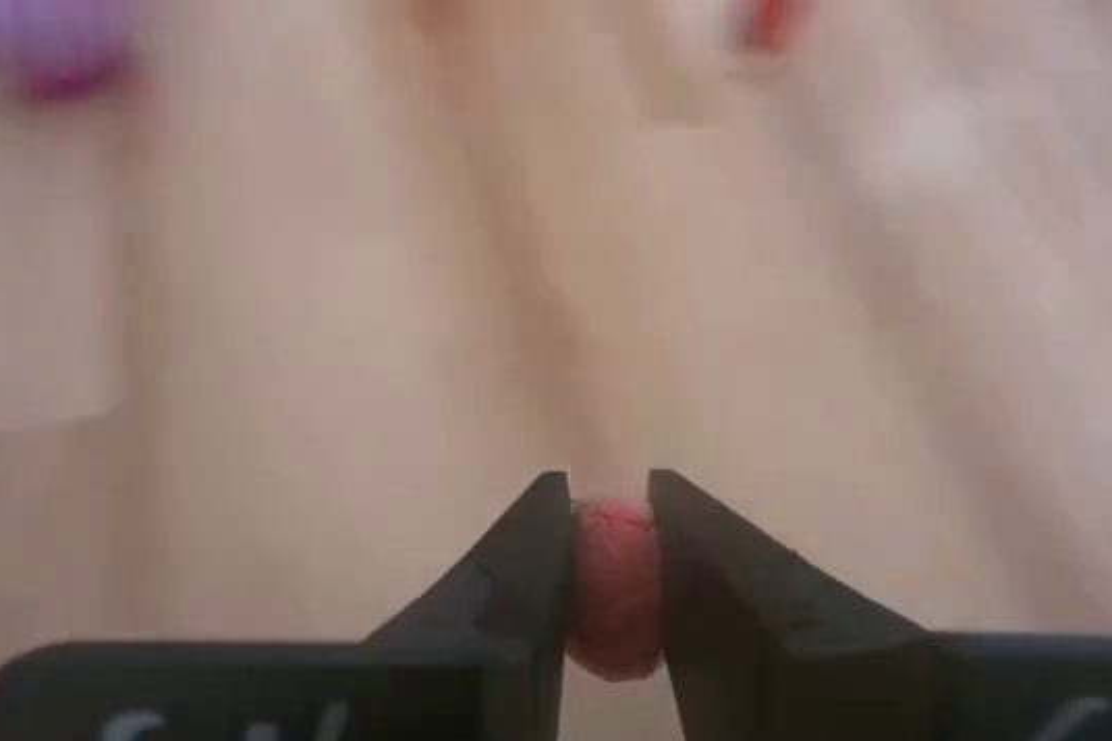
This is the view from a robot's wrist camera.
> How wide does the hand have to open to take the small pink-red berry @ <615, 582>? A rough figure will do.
around 1 centimetre
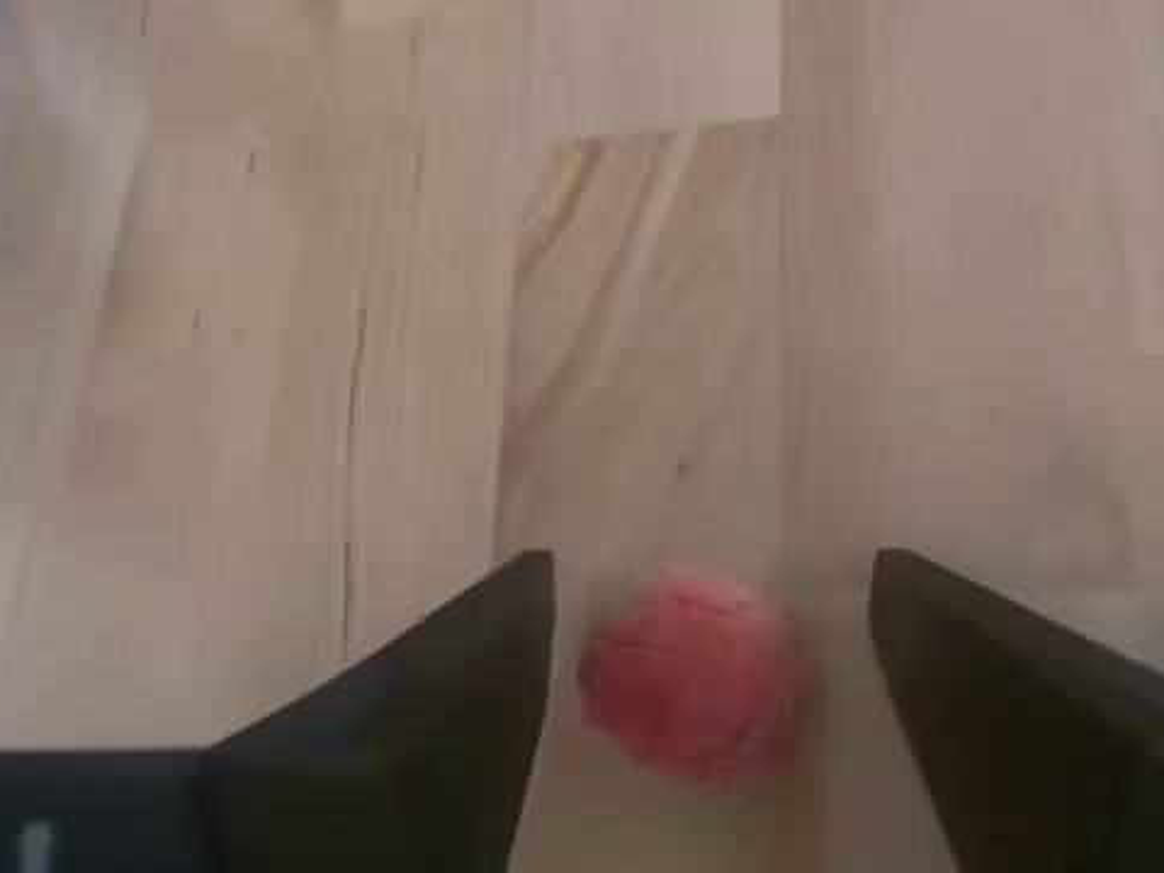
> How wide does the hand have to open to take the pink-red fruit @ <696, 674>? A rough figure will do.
around 3 centimetres
